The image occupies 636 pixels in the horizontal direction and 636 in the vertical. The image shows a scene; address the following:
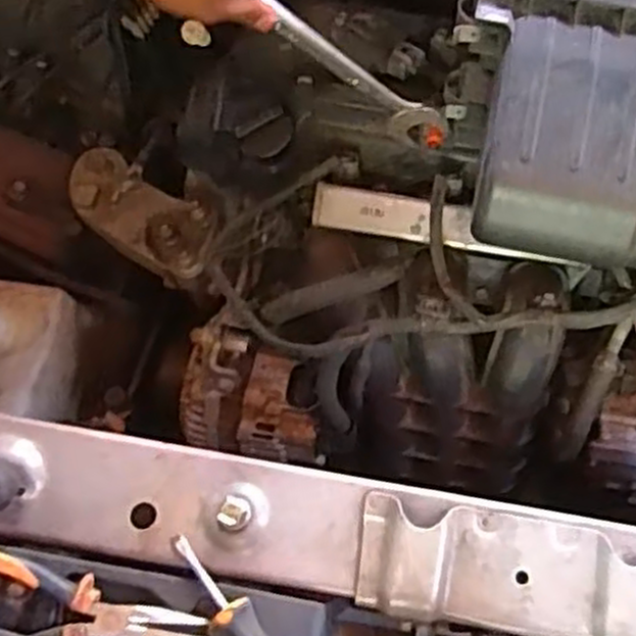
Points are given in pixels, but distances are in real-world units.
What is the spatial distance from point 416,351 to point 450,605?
195 millimetres

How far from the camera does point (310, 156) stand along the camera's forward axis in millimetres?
652

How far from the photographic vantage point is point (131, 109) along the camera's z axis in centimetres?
82.8

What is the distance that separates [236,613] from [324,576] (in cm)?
5.3

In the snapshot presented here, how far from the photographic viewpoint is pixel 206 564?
497mm

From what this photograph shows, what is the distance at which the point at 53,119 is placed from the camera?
31.23 inches

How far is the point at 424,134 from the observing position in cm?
60.0

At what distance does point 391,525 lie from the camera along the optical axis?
490 millimetres

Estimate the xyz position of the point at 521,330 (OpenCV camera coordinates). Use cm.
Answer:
(15.1, 0.9, 58.1)

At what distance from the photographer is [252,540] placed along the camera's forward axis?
1.625ft

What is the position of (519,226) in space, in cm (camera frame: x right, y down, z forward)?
(12.8, -5.8, 49.6)

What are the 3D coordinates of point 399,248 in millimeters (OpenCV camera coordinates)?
(65, -54, 618)

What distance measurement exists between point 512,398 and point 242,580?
0.770 ft

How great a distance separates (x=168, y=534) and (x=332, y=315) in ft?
0.630

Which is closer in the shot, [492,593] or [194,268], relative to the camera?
[492,593]

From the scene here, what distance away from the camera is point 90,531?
1.670ft

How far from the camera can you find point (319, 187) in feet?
2.035

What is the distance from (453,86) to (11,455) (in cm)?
38.0

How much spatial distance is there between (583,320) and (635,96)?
0.516ft

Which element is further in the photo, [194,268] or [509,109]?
[194,268]
